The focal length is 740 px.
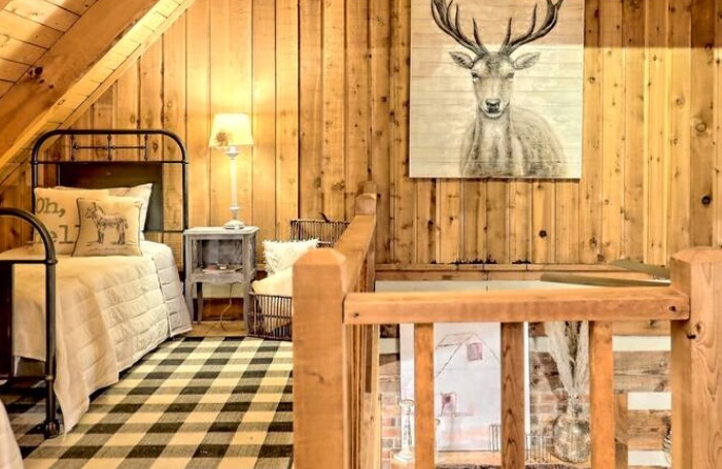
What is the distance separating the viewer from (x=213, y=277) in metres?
4.54

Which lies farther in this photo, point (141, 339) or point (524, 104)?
point (524, 104)

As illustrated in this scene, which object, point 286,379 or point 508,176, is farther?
point 508,176

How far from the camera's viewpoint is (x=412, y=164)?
16.1 ft

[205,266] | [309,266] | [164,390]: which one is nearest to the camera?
[309,266]

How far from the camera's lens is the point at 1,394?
350cm

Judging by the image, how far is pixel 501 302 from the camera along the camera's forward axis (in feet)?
4.33

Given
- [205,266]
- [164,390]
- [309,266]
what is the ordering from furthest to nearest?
[205,266], [164,390], [309,266]

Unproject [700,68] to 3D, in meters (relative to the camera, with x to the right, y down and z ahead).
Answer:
(2.27, -1.11, 4.77)

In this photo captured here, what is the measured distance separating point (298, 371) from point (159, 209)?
12.4 feet

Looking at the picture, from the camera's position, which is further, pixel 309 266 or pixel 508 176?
pixel 508 176

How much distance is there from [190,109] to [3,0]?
7.91ft

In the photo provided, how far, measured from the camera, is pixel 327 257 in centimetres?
130

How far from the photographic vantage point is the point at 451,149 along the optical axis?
4879 millimetres

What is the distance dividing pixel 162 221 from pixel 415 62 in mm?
1955

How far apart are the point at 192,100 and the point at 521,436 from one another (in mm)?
3995

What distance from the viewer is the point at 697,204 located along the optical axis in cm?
487

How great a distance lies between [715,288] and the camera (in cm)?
129

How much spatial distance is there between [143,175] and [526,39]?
2636 mm

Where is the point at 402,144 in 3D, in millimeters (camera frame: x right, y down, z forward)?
(284, -611, 4925)

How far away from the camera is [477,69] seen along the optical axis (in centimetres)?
482

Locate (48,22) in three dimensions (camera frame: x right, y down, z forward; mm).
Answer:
(-1478, -1019, 3521)

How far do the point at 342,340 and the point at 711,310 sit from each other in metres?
0.65
